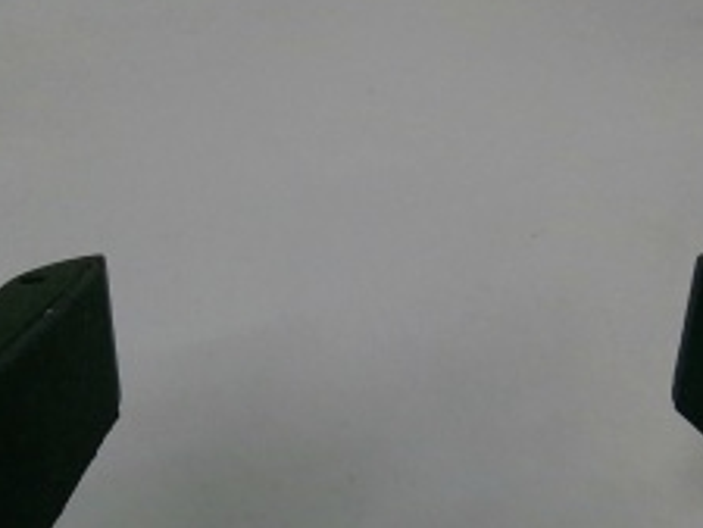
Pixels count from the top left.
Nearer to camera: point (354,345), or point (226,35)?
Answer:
Point (354,345).
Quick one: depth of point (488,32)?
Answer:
27.4 cm.
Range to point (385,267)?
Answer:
19.5 cm.
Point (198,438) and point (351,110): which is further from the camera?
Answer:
Point (351,110).
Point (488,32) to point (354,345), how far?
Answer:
15.8 cm.
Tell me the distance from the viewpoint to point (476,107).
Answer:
24.4 cm.
